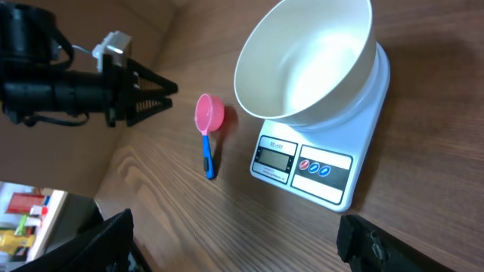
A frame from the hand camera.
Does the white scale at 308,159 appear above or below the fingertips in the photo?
above
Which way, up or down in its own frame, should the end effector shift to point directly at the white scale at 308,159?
down
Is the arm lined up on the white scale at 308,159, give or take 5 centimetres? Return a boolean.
false
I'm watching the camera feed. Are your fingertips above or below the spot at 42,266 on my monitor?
above
